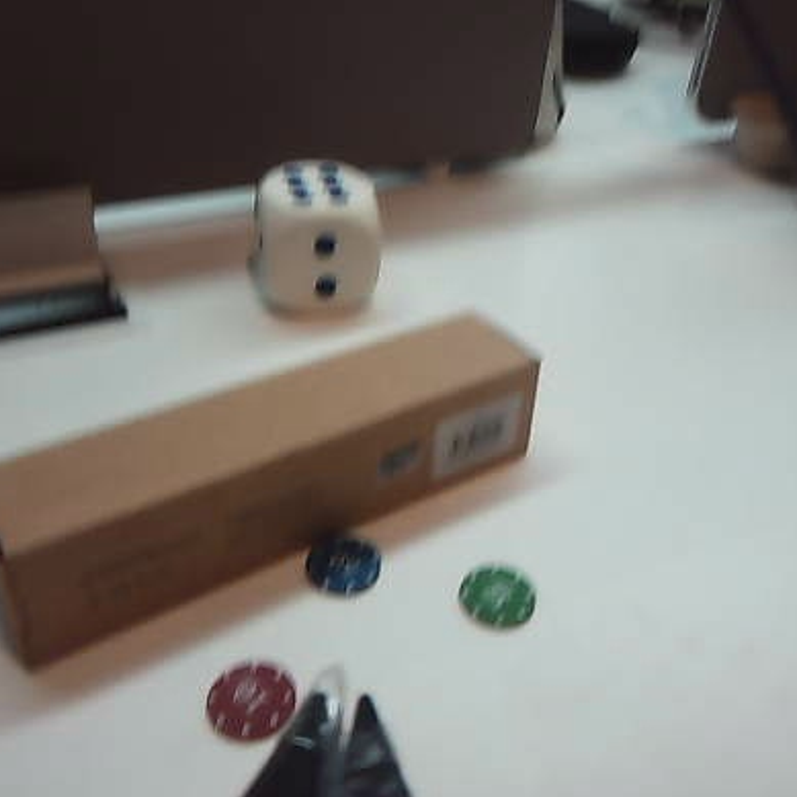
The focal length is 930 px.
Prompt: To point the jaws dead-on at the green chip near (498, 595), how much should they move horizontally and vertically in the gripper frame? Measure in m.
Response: right: 0.042 m; down: 0.250 m

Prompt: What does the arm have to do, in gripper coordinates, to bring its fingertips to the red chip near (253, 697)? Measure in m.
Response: left: 0.069 m; down: 0.247 m; forward: 0.221 m

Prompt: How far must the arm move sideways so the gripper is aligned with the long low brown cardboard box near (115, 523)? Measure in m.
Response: left: 0.128 m

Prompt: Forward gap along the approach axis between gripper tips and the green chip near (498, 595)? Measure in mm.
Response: 287 mm

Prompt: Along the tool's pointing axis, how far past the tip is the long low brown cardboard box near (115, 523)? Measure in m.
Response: 0.253 m

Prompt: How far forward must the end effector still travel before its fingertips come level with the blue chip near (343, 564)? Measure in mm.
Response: 300 mm

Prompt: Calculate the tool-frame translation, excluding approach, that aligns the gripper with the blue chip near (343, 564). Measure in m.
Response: left: 0.037 m; down: 0.241 m

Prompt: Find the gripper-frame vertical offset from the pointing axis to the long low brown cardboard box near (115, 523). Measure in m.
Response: down: 0.177 m

